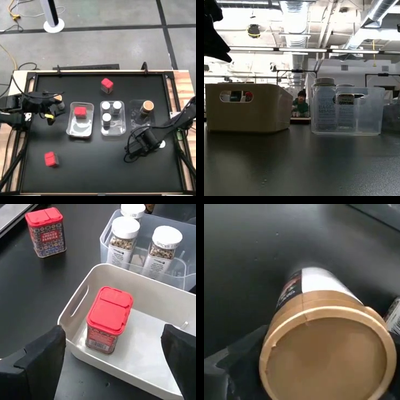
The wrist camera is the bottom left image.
The distance from the camera to the red box @ column 108, row 318 is 21.6 centimeters.
